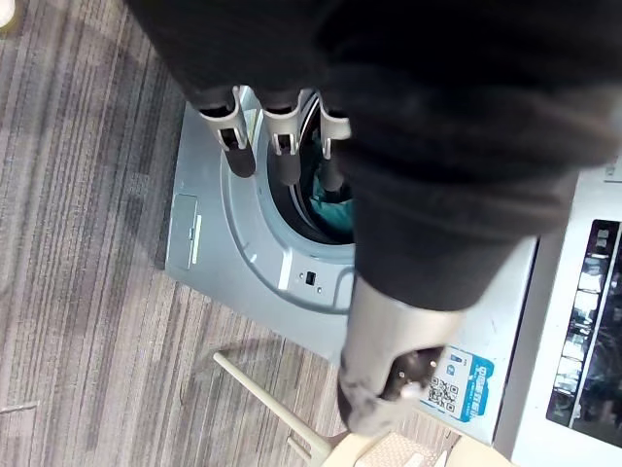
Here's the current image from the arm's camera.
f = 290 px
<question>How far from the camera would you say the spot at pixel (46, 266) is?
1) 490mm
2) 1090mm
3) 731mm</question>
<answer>1) 490mm</answer>
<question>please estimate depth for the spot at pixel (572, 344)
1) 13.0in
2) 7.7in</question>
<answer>2) 7.7in</answer>
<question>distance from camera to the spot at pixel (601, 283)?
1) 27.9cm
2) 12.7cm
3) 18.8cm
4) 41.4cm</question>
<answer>3) 18.8cm</answer>
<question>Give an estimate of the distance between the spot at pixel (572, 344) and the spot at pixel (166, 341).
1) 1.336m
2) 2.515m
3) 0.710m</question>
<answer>3) 0.710m</answer>
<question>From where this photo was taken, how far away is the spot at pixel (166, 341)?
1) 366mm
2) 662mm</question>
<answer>2) 662mm</answer>
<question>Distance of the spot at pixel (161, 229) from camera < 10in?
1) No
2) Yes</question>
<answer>1) No</answer>
